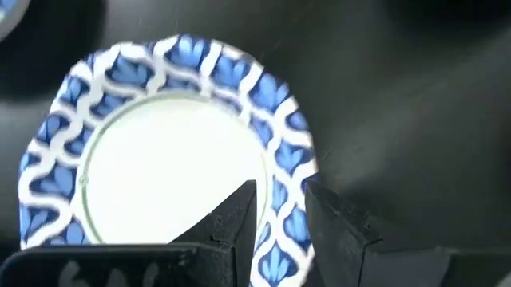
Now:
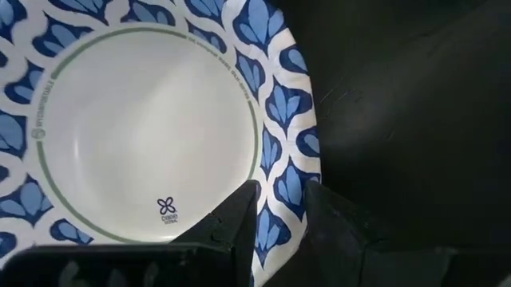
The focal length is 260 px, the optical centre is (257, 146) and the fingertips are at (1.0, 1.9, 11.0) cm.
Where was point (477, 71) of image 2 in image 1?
[457, 119]
